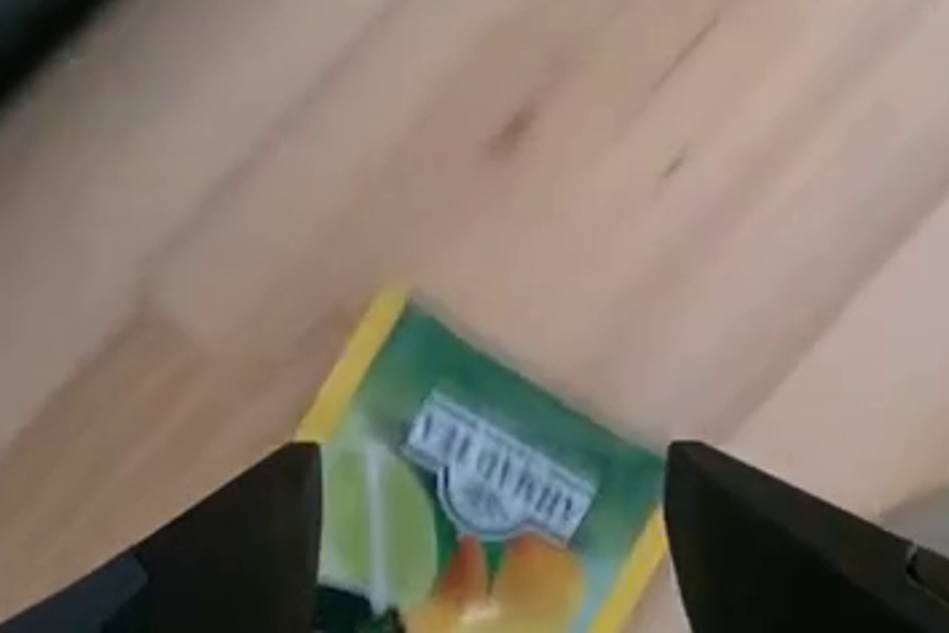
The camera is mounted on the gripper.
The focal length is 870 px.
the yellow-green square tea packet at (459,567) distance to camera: 14.5 cm
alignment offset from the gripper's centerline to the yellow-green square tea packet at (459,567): Left by 0.4 cm, down by 3.1 cm
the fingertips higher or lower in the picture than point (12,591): Higher
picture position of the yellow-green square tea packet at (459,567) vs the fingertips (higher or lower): Lower
